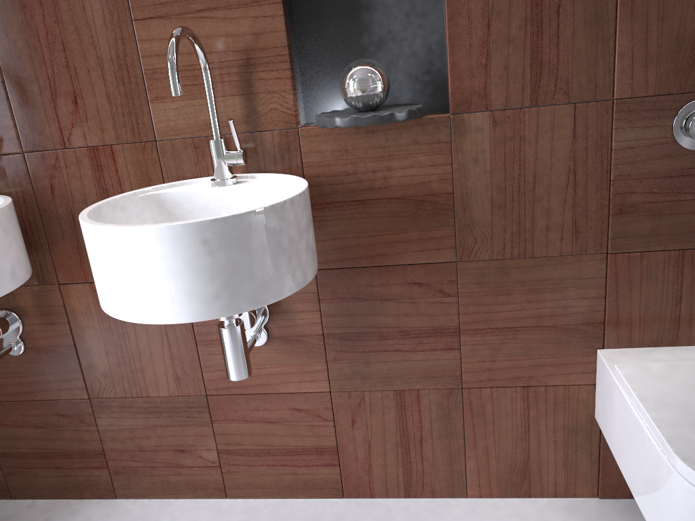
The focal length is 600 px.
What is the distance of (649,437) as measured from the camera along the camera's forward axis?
1.05 metres

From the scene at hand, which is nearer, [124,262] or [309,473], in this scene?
[124,262]

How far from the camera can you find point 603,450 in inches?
56.2

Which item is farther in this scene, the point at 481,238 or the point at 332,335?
the point at 332,335

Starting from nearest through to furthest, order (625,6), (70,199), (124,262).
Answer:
(124,262)
(625,6)
(70,199)

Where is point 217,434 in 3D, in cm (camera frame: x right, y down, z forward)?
(-33, 45, 154)

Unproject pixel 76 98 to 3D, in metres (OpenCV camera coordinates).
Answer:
(-0.59, -0.35, 1.30)

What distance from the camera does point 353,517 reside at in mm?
1501

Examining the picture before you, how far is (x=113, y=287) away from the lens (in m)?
1.00

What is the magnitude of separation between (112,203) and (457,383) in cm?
86

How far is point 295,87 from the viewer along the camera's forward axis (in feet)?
4.16

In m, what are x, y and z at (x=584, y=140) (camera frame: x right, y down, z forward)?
(0.48, -0.24, 1.21)

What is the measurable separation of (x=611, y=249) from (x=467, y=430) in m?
0.54

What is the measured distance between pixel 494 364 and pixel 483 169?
46 centimetres

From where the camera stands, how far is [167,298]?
0.96m

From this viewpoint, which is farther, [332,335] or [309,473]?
[309,473]

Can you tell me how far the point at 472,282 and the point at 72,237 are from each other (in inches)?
36.6

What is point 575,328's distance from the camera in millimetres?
1341

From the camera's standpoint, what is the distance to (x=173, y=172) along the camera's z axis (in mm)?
1328

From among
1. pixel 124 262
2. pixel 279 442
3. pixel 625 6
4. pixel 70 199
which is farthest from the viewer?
pixel 279 442

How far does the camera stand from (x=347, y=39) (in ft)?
4.29

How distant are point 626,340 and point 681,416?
12.0 inches

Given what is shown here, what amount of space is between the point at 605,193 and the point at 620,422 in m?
0.46
